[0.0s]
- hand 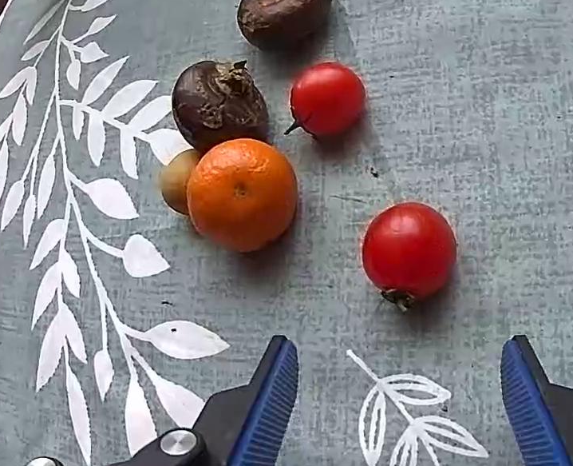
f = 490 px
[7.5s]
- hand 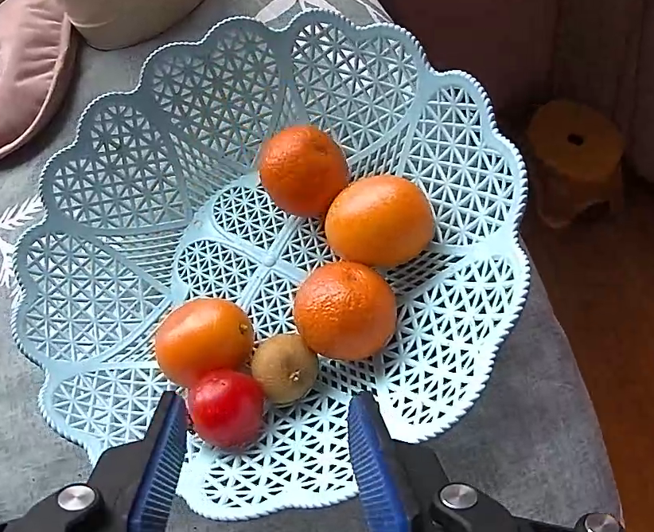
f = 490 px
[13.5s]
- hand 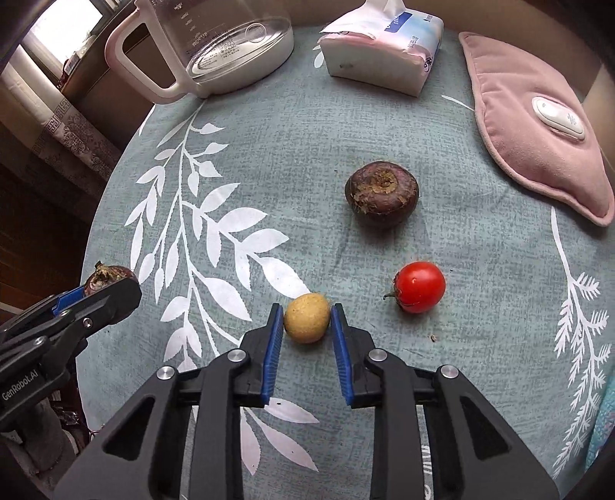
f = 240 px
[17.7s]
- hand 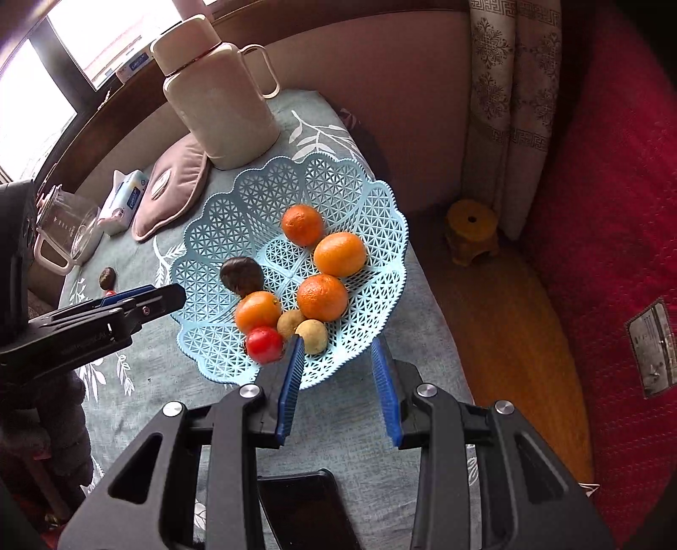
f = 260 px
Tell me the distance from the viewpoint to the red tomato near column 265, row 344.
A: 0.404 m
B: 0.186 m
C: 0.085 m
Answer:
B
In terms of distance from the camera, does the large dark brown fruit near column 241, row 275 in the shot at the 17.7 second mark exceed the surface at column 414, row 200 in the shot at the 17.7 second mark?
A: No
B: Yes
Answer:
A
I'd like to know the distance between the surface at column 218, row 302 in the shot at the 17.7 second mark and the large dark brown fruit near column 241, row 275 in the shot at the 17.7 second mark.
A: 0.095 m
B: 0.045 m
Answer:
B
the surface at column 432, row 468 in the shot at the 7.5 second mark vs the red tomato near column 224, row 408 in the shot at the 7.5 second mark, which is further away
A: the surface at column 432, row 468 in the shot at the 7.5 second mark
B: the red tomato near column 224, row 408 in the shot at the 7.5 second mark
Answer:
B
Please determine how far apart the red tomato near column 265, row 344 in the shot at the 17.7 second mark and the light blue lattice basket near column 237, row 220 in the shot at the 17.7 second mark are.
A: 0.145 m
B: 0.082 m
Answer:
A
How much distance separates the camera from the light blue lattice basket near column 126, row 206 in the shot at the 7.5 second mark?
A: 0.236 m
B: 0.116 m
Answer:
A
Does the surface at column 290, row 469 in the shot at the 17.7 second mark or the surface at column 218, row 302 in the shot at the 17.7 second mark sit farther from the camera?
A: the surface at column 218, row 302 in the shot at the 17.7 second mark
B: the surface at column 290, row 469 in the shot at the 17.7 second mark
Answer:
A
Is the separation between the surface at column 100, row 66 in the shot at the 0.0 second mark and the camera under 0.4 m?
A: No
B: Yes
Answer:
B
